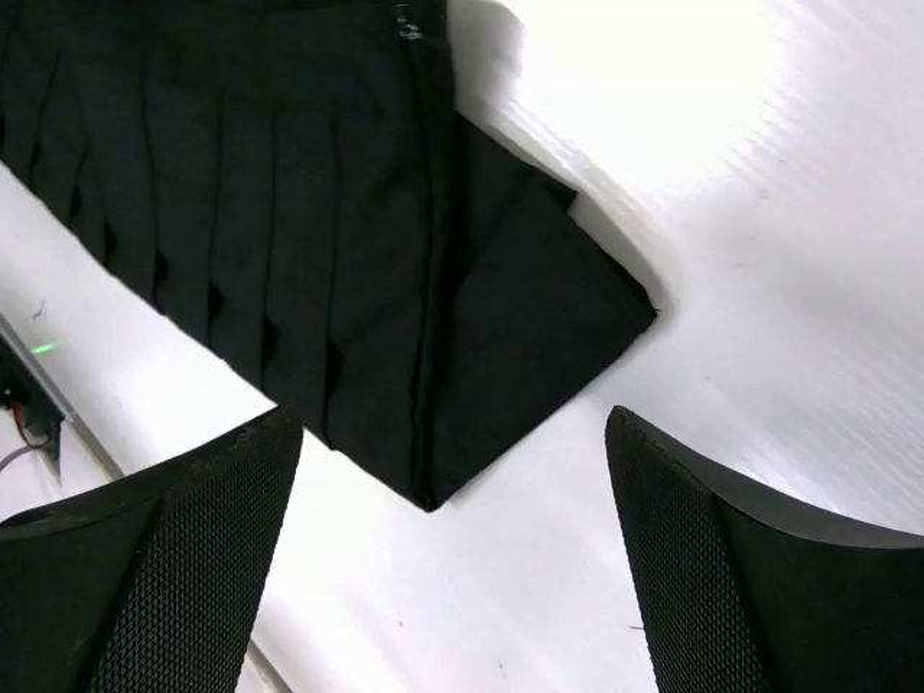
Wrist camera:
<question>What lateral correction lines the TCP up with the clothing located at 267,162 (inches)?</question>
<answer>left: 3.7</answer>
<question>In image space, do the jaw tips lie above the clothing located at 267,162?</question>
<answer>no</answer>
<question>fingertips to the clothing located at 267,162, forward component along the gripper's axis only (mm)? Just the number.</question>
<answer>154</answer>
